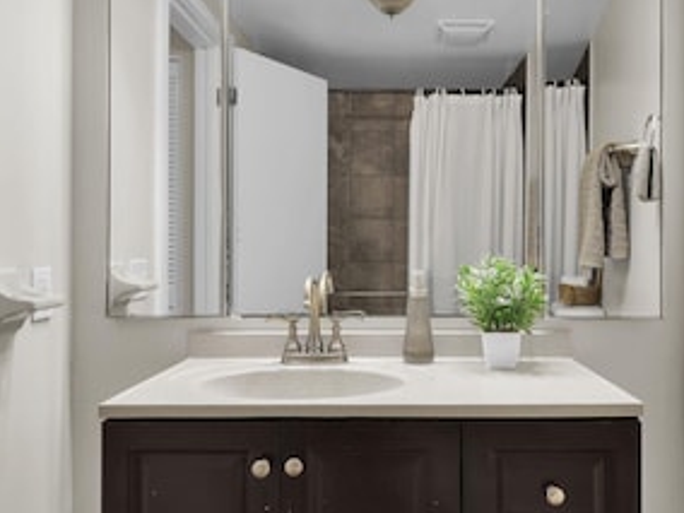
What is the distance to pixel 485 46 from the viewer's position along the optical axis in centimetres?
196

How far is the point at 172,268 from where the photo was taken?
2.01m

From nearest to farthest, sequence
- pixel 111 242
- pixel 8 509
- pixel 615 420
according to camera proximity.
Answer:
pixel 615 420
pixel 8 509
pixel 111 242

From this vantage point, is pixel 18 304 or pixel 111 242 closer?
pixel 18 304

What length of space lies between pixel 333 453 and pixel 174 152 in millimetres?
941

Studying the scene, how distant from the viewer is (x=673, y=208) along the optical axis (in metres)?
1.92

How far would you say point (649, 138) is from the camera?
191 centimetres

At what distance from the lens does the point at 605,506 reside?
139 centimetres

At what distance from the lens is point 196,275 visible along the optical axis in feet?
6.59

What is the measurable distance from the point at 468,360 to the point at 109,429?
895mm

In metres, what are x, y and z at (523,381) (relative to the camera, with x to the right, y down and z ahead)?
(0.39, 0.26, 1.64)

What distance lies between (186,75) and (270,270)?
0.54 metres

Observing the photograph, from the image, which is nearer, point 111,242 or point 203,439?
point 203,439

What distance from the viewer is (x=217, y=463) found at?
1.45 m

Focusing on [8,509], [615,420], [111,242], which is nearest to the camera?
[615,420]

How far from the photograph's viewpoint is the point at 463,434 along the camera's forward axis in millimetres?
1423

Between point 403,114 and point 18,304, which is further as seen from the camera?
point 403,114

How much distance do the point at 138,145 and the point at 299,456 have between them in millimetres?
968

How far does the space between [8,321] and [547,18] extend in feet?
4.69

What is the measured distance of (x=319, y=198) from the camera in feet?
6.54

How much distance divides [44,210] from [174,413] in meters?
0.69

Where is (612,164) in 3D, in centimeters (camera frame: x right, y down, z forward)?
(68, -23, 193)

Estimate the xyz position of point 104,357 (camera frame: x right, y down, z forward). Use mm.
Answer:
(-600, 256, 2032)
